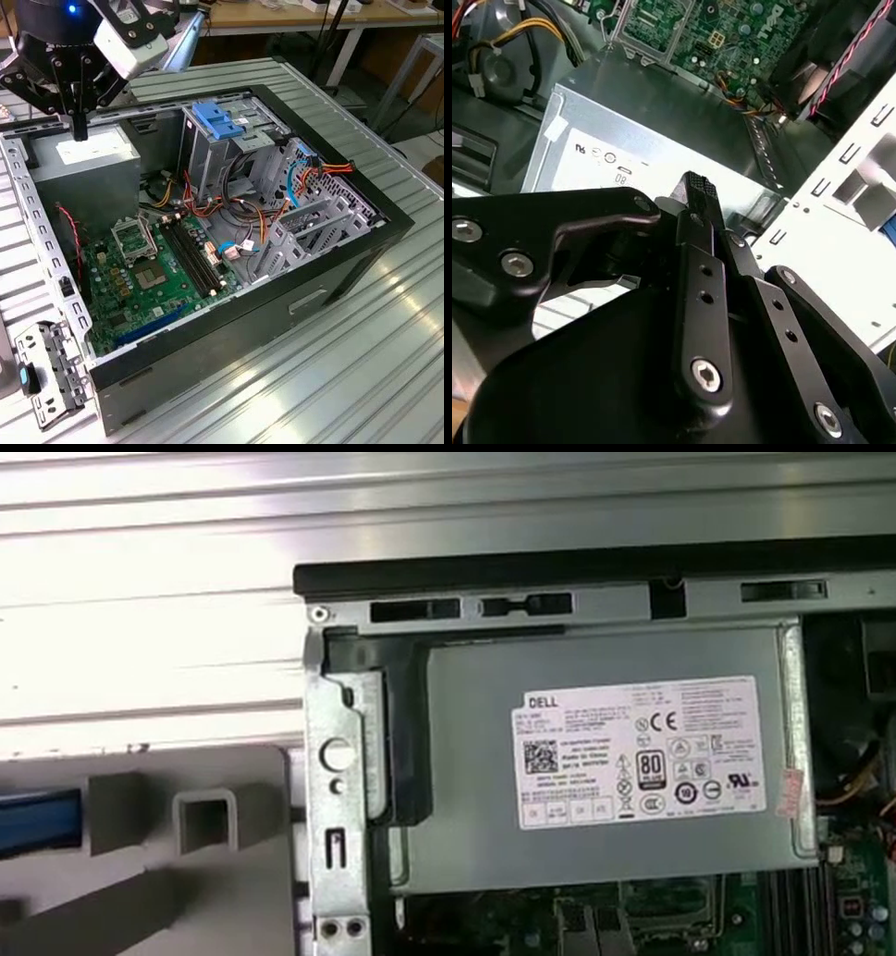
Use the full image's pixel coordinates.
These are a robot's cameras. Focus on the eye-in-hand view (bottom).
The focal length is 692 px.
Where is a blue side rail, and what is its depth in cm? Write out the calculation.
Pixel: (27, 824)
Opposite edges: (33, 794), (38, 850)
Apparent size = sqrt((38 - 33)^2 + (850 - 794)^2) = 56 px
Physical size ≈ 2.5 cm
Depth = focal length * physical size / apparent size = 692 * 2.5 / 56 = 30.9 cm
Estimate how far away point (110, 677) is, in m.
0.370
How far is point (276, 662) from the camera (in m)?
0.373
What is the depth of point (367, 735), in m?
0.200
